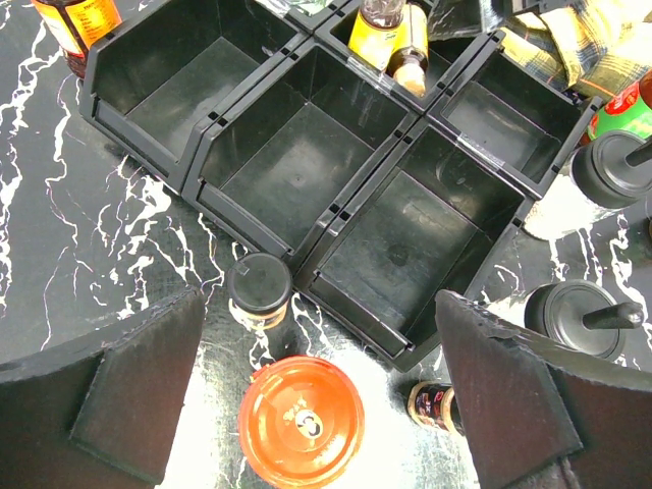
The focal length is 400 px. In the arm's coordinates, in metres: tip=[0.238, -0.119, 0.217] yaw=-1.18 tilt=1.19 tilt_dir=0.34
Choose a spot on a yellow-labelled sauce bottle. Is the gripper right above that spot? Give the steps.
Yellow-labelled sauce bottle: pixel (374, 33)
Spot straight below the gripper: (291, 345)
Gap right in the picture ~ 0.054 m
Gap up in the picture ~ 0.250 m
Picture right, in the arm's axes = (cos(yaw), sin(yaw)) = (cos(-1.18), sin(-1.18)) = (0.381, -0.925)
Picture up, in the arm's axes = (-sin(yaw), cos(yaw)) = (0.925, 0.381)
Move = gap right * picture right + gap up * picture up = 0.054 * (0.381, -0.925) + 0.250 * (0.925, 0.381) = (0.252, 0.045) m
New position = tip + move = (0.238, -0.119) + (0.252, 0.045) = (0.490, -0.074) m
Length of the move = sqrt(0.252**2 + 0.045**2) = 0.256 m
Lined up (within 0.02 m)? 0.256 >= 0.02, so no
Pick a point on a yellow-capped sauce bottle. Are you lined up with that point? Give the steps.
Yellow-capped sauce bottle: pixel (77, 22)
Spot straight below the gripper: (291, 345)
Gap right in the picture ~ -0.188 m
Gap up in the picture ~ 0.244 m
Picture right, in the arm's axes = (cos(yaw), sin(yaw)) = (cos(-1.18), sin(-1.18)) = (0.381, -0.925)
Picture up, in the arm's axes = (-sin(yaw), cos(yaw)) = (0.925, 0.381)
Move = gap right * picture right + gap up * picture up = -0.188 * (0.381, -0.925) + 0.244 * (0.925, 0.381) = (0.154, 0.267) m
New position = tip + move = (0.238, -0.119) + (0.154, 0.267) = (0.392, 0.148) m
Length of the move = sqrt(0.154**2 + 0.267**2) = 0.308 m
Lined up (within 0.02 m)? 0.308 >= 0.02, so no
